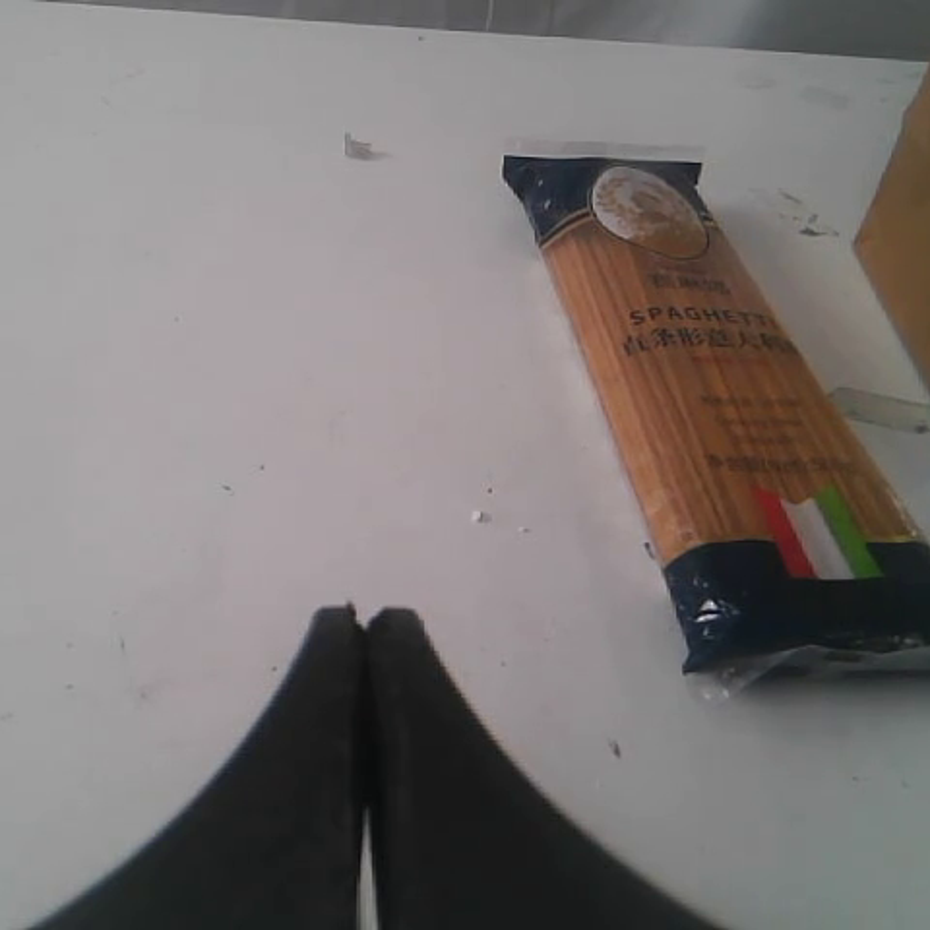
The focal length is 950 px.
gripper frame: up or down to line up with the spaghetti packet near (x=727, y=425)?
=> The gripper should go down.
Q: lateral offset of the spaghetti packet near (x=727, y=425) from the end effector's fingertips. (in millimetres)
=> Estimate: 136mm to the right.
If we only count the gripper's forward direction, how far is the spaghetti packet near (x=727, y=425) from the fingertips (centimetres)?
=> Around 22.9cm forward.
